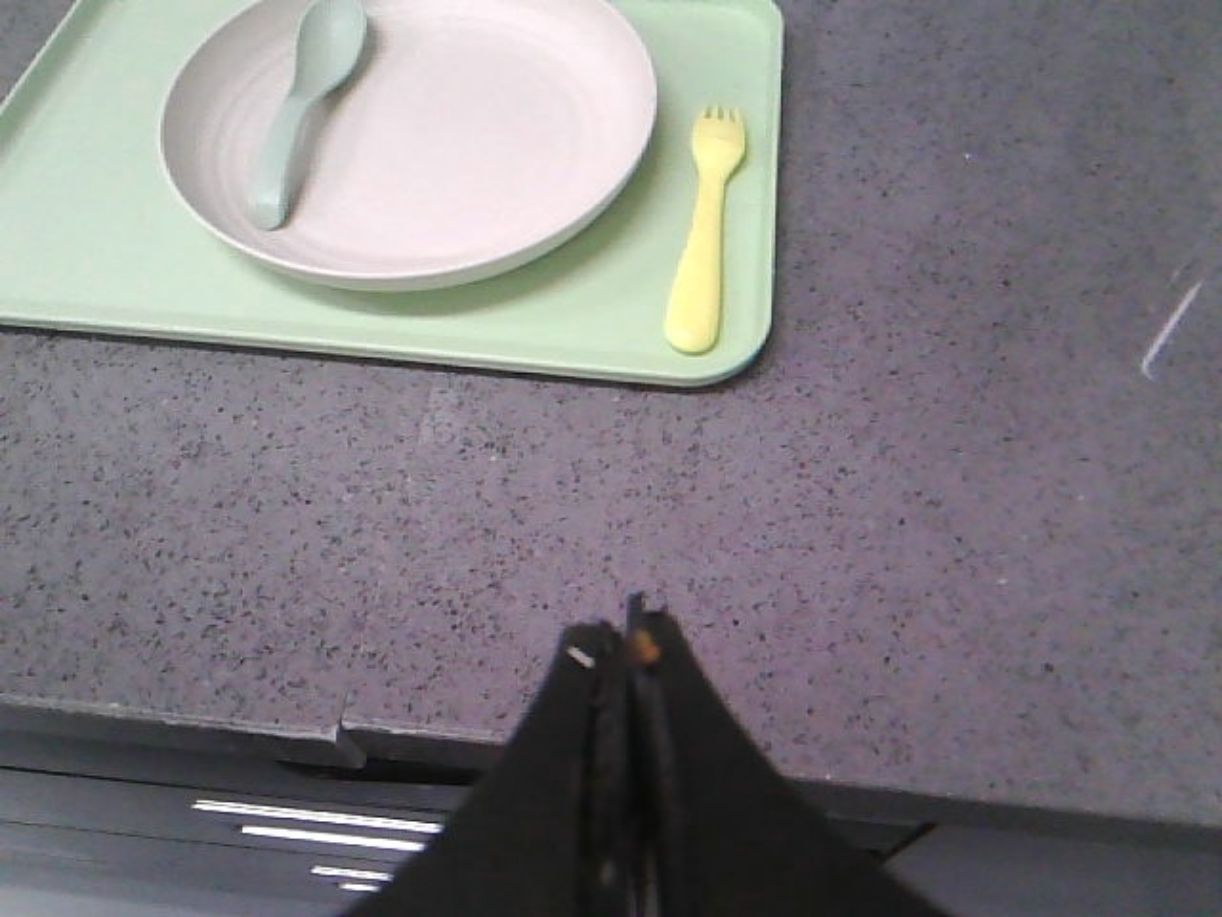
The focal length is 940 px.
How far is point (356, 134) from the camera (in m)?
0.456
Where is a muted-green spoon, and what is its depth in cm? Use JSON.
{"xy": [329, 46], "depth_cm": 48.4}
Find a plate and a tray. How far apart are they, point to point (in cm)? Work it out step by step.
Plate: at (489, 125), depth ≈ 45.8 cm
Tray: at (104, 253), depth ≈ 41.7 cm
Offset across the image ≈ 17.9 cm
Depth offset = 45.8 − 41.7 = 4.1 cm
Total distance = √(offset across the image² + depth offset²) = √(17.9² + 4.1²) = 18.4 cm
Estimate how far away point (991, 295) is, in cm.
39.7
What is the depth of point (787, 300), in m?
0.398
